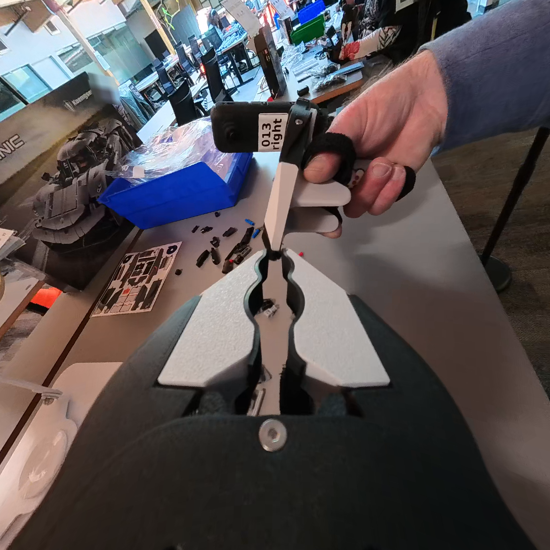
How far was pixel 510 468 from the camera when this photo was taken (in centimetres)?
14.2

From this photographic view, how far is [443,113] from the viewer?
0.194m

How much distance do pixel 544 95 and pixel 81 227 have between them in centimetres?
68.9

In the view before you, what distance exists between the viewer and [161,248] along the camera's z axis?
0.462 meters

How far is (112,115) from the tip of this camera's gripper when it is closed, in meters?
0.632

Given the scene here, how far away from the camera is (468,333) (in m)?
0.189

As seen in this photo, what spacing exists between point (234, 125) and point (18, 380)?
0.367 m

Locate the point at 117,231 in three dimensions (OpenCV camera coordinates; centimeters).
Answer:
(-37.5, -10.5, 54.9)

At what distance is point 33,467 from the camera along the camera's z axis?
268 mm

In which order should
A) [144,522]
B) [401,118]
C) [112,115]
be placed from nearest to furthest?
[144,522] → [401,118] → [112,115]

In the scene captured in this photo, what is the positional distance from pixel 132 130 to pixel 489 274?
1.477m

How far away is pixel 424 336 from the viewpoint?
0.658 feet

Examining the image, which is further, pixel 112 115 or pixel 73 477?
pixel 112 115

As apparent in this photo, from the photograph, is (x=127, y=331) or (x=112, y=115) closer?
(x=127, y=331)

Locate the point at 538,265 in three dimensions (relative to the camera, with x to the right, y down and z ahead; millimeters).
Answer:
(1203, -43, 1054)

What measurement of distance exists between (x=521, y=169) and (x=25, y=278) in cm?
243.8

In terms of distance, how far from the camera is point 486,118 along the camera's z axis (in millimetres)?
194

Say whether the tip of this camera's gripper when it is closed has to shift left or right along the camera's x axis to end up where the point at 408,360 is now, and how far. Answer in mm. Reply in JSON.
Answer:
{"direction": "right", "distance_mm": 40}

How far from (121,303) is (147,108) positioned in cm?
600.2

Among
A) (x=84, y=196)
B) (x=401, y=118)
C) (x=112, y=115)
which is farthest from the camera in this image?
(x=112, y=115)

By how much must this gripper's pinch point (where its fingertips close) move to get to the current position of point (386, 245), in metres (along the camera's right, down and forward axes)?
(0.129, -0.019, 0.116)

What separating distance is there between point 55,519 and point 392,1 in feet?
6.222

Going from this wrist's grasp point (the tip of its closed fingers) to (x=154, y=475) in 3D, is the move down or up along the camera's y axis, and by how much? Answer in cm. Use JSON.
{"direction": "down", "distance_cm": 5.3}

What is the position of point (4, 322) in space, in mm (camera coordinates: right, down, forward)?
(-1382, 241, 1180)

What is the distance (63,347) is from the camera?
40.4 cm

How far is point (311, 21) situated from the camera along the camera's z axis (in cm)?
201.5

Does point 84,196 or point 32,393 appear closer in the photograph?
point 32,393
